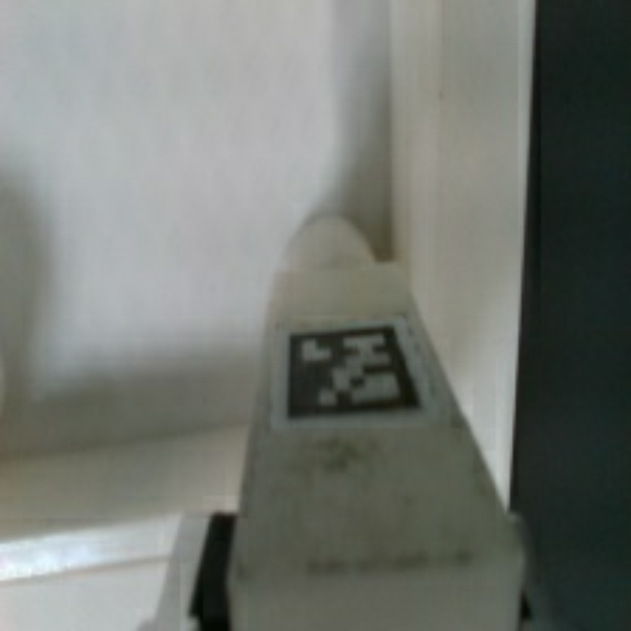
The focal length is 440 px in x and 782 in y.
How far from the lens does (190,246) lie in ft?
0.43

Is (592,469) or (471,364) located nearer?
(471,364)

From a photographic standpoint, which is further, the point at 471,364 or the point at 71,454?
the point at 71,454

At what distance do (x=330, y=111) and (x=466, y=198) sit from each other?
41mm

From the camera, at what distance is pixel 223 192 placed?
5.01 inches

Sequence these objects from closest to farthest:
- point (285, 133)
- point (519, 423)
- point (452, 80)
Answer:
point (452, 80) → point (285, 133) → point (519, 423)

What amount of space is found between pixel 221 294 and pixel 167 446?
0.104ft

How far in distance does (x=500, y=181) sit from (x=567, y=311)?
5.6 cm

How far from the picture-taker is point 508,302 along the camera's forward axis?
10.8cm

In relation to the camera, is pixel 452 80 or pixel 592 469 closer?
pixel 452 80

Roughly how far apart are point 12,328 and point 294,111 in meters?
0.09

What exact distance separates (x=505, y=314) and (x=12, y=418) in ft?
0.47

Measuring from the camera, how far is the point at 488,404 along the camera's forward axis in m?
0.11

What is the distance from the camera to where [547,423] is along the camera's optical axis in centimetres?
14.8

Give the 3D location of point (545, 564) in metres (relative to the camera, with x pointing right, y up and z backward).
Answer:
(0.080, -0.051, -0.159)

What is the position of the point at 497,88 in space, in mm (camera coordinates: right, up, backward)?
(39, 28, -99)

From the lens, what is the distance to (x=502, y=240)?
10.5 cm

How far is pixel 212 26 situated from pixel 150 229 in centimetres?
3.7

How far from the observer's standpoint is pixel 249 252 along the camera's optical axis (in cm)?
13.1

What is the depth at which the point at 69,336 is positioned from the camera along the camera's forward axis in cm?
13.3

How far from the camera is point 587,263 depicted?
0.454ft

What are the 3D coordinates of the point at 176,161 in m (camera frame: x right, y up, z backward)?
(-0.040, 0.023, -0.125)

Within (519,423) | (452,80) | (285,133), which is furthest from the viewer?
(519,423)
